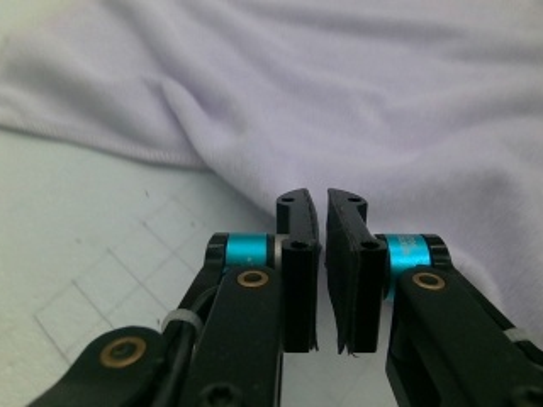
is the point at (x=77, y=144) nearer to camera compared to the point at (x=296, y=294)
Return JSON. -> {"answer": false}
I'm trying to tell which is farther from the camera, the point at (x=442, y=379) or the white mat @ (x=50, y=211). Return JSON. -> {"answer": "white mat @ (x=50, y=211)"}
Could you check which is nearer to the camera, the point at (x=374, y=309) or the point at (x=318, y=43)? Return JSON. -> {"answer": "point at (x=374, y=309)"}
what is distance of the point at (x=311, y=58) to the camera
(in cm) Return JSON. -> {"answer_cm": 23.1}
